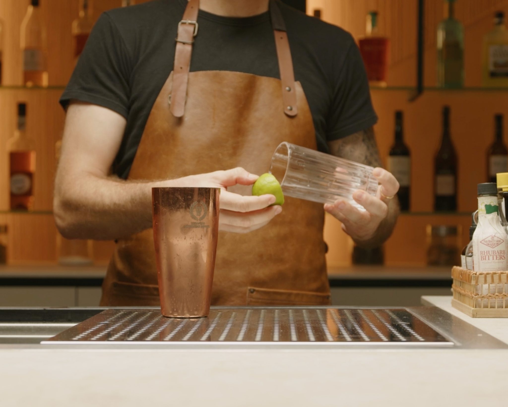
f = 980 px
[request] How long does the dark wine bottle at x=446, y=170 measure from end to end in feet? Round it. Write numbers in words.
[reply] One foot
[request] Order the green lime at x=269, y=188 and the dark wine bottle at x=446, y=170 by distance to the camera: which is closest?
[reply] The green lime
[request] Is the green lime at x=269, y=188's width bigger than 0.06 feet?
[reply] Yep
